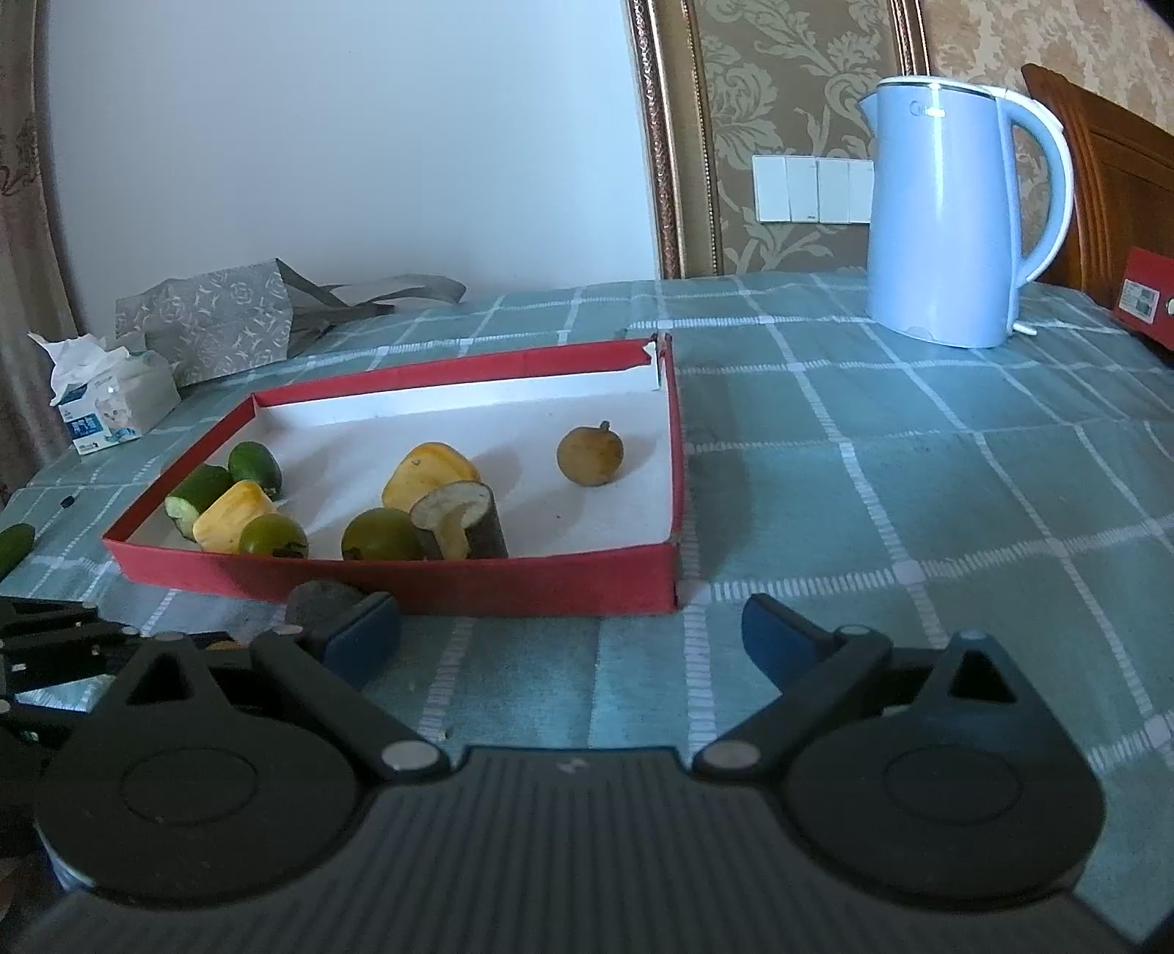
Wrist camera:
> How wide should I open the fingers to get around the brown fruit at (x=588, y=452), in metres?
My estimate is 0.032 metres.
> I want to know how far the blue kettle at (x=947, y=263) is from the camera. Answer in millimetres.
Roughly 354 millimetres.
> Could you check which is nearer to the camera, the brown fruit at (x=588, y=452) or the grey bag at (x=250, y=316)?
Closer: the brown fruit
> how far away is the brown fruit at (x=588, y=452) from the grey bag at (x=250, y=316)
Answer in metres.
It's about 0.492 metres.
